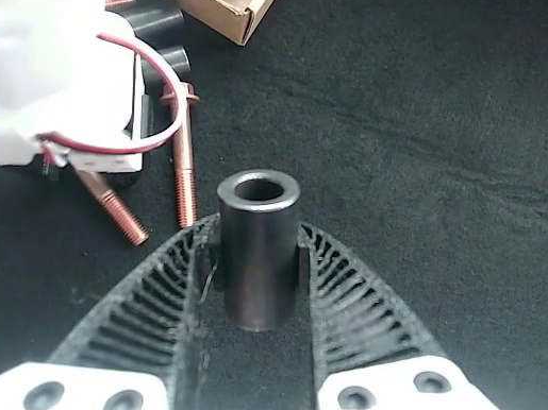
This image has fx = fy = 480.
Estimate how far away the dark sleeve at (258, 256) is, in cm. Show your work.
Real size ~ 4.3 cm
Edges: (258, 169), (258, 331)
Size in the image = 331 - 169 = 162 px
Depth = focal length * real size / size in the image = 480 * 4.3 / 162 = 12.7 cm
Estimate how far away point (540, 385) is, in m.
0.283
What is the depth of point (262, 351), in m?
0.260
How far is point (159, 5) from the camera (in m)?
0.282
